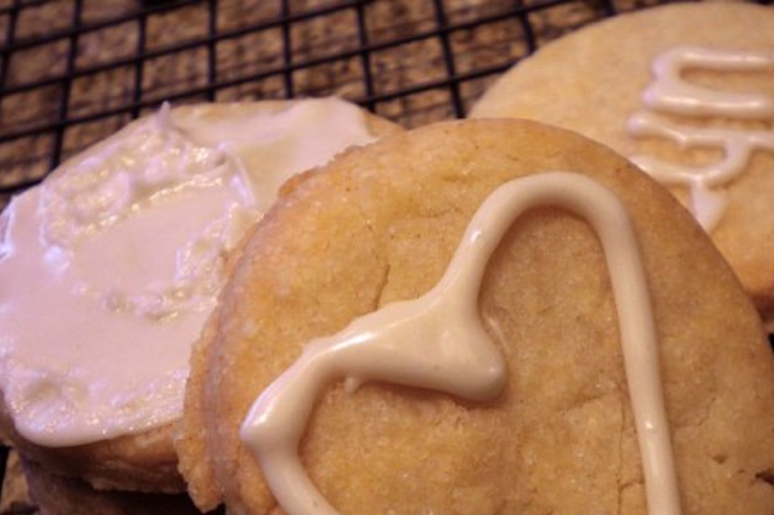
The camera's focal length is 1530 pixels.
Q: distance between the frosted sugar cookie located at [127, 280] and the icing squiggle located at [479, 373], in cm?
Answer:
5.5
